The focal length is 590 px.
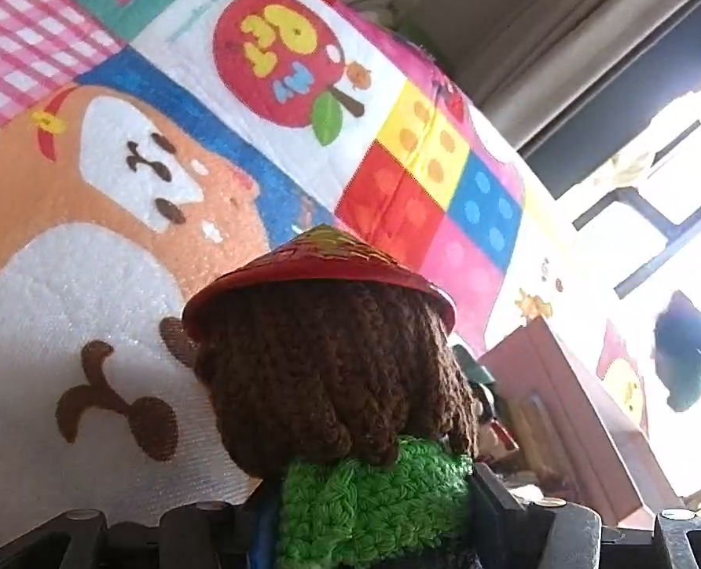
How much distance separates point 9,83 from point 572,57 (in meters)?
0.927

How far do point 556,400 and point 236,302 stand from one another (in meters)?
0.287

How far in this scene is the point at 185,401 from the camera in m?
0.173

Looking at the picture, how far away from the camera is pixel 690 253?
8.727 ft

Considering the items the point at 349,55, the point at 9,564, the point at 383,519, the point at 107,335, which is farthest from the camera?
the point at 349,55

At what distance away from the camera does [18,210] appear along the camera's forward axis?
0.564ft

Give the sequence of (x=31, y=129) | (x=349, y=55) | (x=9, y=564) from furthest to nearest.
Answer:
(x=349, y=55) > (x=31, y=129) > (x=9, y=564)

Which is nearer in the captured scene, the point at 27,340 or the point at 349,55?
the point at 27,340

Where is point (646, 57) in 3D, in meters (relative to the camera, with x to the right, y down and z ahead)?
(0.573, -0.461, 0.993)

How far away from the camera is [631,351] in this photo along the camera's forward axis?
74.5 centimetres

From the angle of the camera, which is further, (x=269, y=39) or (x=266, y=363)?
(x=269, y=39)

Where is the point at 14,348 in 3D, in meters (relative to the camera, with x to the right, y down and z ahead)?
(-0.087, 0.015, 0.133)

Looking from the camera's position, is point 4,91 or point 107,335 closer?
point 107,335

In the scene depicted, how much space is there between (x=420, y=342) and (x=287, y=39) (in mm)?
391

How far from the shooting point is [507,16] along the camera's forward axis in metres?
1.177

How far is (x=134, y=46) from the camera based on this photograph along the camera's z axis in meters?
0.359

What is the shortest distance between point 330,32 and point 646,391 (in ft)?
2.100

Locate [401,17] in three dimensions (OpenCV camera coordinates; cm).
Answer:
(10.0, -55.9, 113.3)

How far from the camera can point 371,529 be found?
0.343 ft

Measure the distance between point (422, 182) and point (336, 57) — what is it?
13.5 centimetres

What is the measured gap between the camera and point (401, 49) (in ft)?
1.884

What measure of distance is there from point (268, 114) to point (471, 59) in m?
0.849

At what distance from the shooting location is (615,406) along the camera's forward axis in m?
0.481
